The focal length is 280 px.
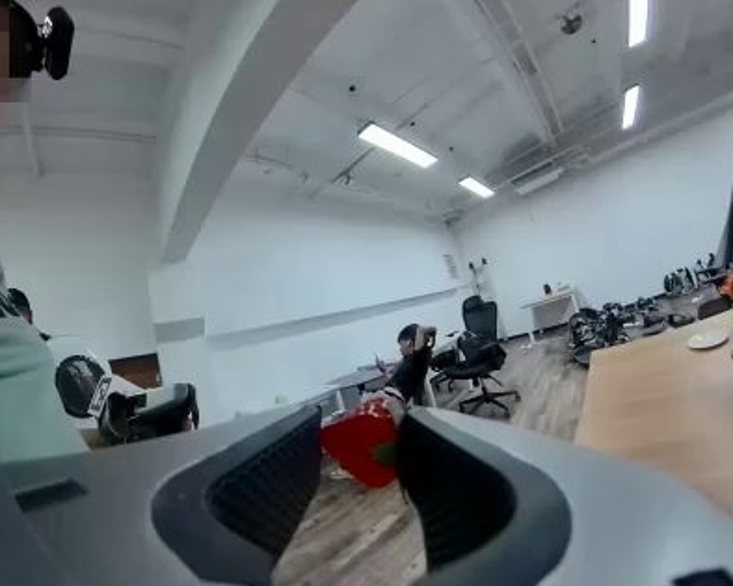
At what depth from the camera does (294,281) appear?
10.542 feet

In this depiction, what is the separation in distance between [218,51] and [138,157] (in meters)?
1.926

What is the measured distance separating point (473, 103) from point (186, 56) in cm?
327.3

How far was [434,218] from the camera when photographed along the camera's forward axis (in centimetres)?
603.9

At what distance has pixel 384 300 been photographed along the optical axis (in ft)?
13.787

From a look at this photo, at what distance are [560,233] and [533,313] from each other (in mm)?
1769

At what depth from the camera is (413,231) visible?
5.273 metres

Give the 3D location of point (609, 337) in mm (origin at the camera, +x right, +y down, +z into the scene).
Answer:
(2949, 588, 2795)

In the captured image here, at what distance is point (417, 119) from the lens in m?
3.128

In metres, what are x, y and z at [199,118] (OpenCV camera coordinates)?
(-0.769, -0.794, 1.038)

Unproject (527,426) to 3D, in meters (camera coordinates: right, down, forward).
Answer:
(1.380, 1.173, 2.129)

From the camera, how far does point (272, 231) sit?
315.5 cm

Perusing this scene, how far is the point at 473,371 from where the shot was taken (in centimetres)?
260.7

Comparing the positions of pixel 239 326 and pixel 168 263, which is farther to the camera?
pixel 239 326

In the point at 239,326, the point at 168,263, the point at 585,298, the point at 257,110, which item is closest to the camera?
the point at 257,110

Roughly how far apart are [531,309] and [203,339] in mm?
5909

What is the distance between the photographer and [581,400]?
2.124m

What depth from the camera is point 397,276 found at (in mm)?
4562

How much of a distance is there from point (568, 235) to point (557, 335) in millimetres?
2023

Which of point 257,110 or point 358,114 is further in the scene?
point 358,114

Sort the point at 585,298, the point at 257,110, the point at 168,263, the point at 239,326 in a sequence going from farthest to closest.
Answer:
the point at 585,298 → the point at 239,326 → the point at 168,263 → the point at 257,110

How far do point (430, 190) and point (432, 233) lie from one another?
3.350 feet

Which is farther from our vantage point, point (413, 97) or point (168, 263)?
point (413, 97)
